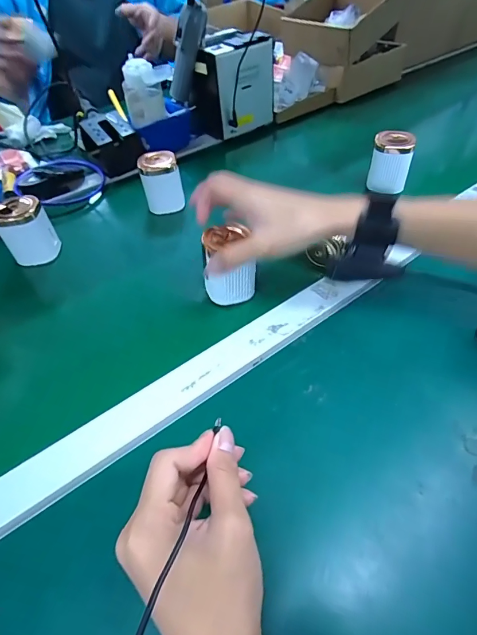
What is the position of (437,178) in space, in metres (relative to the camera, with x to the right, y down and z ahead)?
(0.613, -0.429, 1.126)

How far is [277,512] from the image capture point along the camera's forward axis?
310 mm

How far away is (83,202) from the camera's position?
23.57 inches

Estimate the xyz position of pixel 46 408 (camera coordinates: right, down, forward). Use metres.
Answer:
(-0.247, 0.117, 0.490)

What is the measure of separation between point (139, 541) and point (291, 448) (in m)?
0.173

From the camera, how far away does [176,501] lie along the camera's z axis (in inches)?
9.83

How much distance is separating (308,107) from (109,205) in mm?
441

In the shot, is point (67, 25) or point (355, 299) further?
point (67, 25)

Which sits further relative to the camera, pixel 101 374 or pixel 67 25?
pixel 67 25

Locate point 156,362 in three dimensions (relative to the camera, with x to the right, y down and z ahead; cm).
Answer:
(-11.7, 6.4, 53.9)

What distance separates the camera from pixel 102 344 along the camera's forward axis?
0.532 m

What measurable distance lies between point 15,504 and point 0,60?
2.955ft

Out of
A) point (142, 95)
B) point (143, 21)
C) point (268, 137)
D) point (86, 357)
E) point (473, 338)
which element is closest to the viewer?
point (473, 338)

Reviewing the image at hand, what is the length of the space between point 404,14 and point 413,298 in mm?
741

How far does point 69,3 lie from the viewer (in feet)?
2.932

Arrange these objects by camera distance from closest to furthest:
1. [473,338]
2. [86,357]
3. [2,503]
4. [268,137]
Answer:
[2,503], [473,338], [86,357], [268,137]

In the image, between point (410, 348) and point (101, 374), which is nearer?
point (410, 348)

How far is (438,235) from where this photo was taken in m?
0.308

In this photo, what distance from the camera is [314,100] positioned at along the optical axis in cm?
72.8

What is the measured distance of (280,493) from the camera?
1.043 feet

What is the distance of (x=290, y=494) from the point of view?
1.049 feet

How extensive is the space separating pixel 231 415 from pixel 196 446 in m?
0.102

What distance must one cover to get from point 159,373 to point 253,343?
21.0 centimetres
